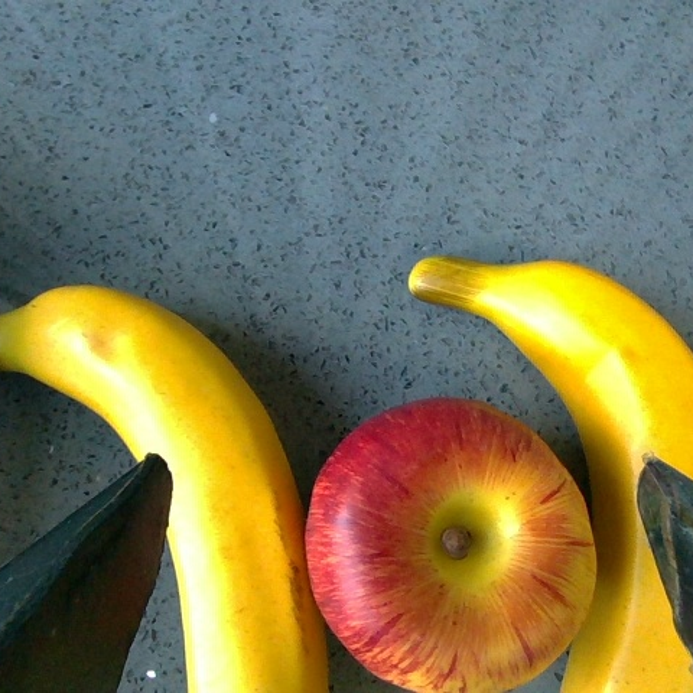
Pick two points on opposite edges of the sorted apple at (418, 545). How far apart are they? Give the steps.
Real size ~ 6.7 cm
Endpoints: (306, 545), (592, 545)
Apparent size = 592 - 306 = 286 px
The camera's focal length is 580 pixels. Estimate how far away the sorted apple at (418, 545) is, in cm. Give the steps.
Distance from the camera = focal length * real size / apparent size = 580 * 6.7 / 286 = 13.6 cm
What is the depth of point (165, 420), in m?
0.158
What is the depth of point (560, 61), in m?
0.228
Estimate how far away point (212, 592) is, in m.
0.148
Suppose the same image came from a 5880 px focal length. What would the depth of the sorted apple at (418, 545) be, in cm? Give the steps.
Distance from the camera = focal length * real size / apparent size = 5880 * 6.7 / 286 = 137.7 cm
